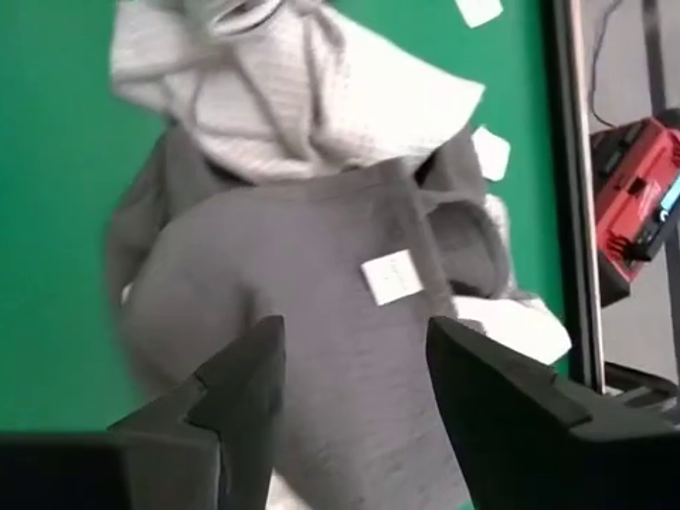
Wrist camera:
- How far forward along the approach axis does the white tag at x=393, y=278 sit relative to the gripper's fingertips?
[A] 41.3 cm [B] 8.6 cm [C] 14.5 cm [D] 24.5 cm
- C
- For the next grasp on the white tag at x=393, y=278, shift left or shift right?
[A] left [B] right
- B
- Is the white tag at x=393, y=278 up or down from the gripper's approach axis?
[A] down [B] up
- A
